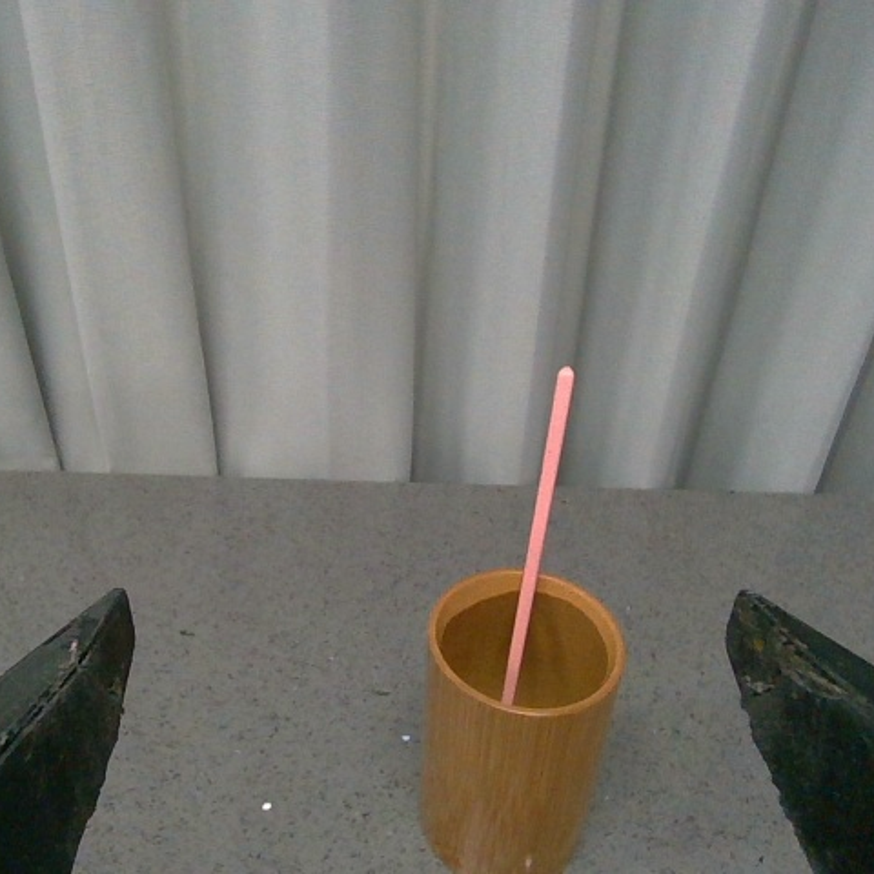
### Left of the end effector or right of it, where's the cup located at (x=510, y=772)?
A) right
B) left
A) right

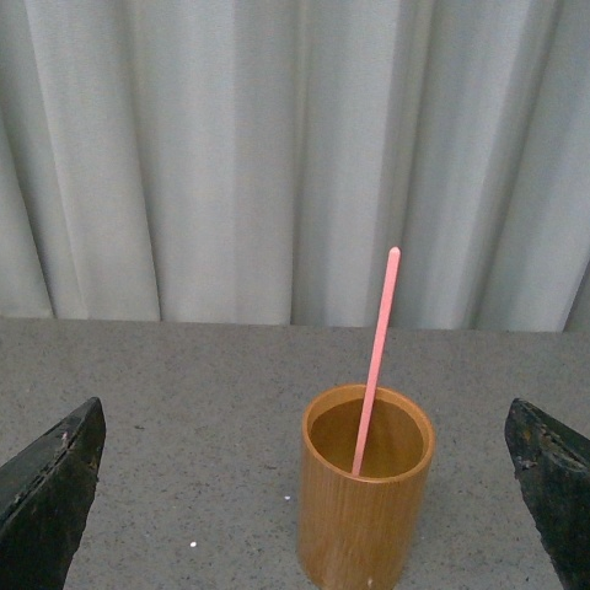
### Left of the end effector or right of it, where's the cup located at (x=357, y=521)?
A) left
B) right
B) right

